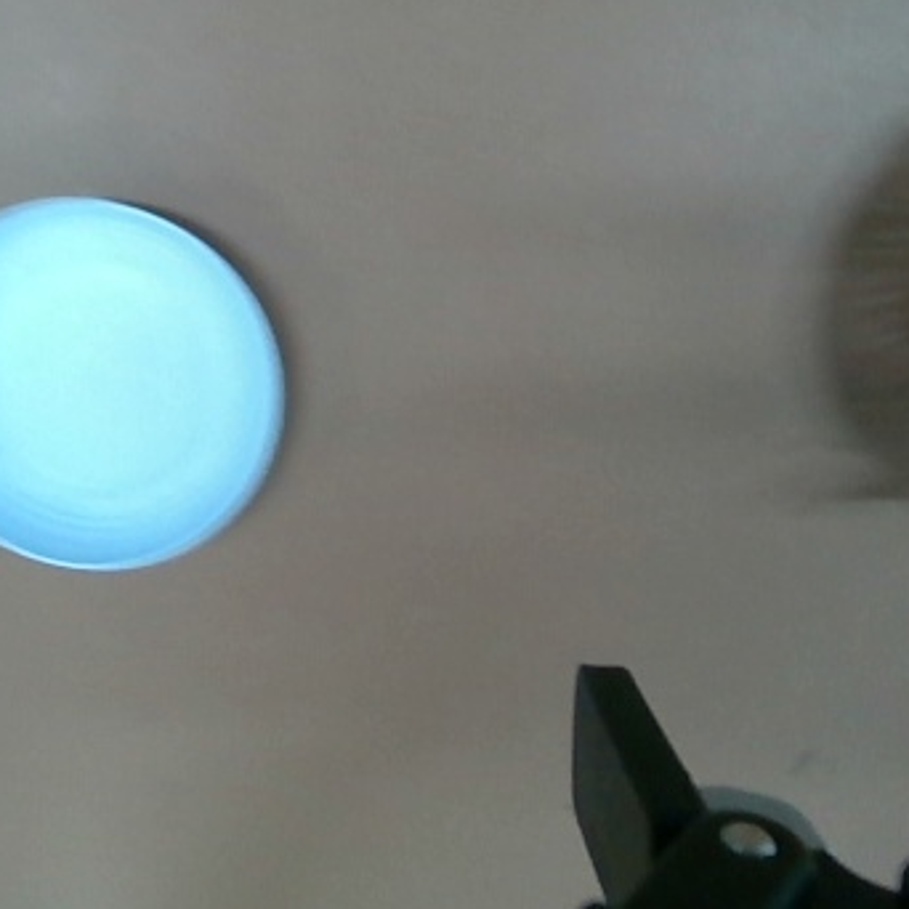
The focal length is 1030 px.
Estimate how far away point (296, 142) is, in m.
0.535
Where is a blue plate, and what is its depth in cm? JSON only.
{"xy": [89, 384], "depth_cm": 55.3}
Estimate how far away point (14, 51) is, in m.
0.528
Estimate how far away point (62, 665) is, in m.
0.594
